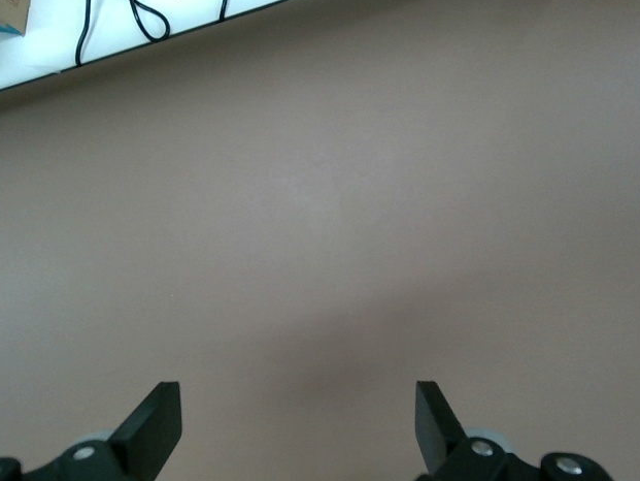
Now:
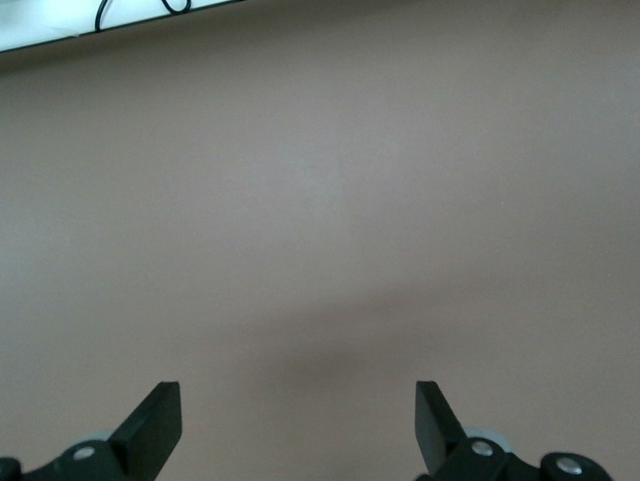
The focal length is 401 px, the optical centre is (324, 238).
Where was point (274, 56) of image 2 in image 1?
[258, 74]
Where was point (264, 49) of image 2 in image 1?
[247, 68]
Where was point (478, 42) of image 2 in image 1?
[465, 42]
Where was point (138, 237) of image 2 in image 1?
[133, 271]
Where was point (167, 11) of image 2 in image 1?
[147, 40]
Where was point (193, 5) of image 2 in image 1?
[172, 31]
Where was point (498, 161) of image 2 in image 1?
[498, 161]
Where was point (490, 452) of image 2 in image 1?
on the gripper
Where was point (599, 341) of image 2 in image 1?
[624, 340]
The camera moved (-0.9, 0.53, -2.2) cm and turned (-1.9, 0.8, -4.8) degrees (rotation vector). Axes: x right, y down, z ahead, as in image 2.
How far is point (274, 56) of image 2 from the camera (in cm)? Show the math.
Same point in image 1: (258, 74)
Lens distortion: small
Without the rotation = (258, 74) rotated by (1.9, -0.8, 4.8) degrees = (266, 53)
Disparity in x = 266 - 274 = -8 px, too small to triangulate
Depth ≈ 58.9 cm
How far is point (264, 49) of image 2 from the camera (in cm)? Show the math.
Same point in image 1: (247, 68)
Lens distortion: small
Without the rotation = (247, 68) rotated by (1.9, -0.8, 4.8) degrees = (255, 45)
Disparity in x = 255 - 264 = -9 px, too small to triangulate
Depth ≈ 58.9 cm
